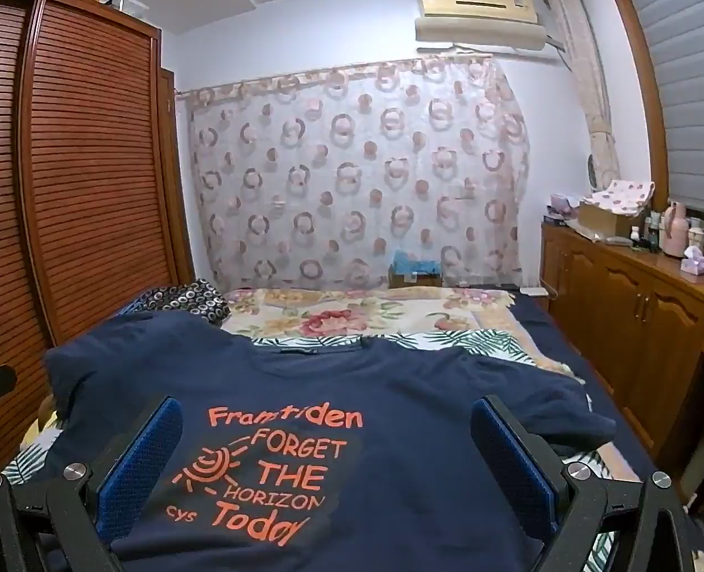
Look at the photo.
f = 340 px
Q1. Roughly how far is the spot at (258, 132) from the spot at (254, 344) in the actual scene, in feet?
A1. Close to 6.3 ft.

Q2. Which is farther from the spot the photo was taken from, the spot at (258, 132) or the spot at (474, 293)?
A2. The spot at (258, 132) is farther.

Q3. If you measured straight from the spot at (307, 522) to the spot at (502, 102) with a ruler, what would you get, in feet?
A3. Straight line: 7.6 ft.

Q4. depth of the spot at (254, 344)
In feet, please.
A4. It's about 1.8 ft away.

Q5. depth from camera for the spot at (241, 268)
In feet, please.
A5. The depth is 7.7 ft.

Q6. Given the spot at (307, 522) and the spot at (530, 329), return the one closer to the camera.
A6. The spot at (307, 522) is closer.

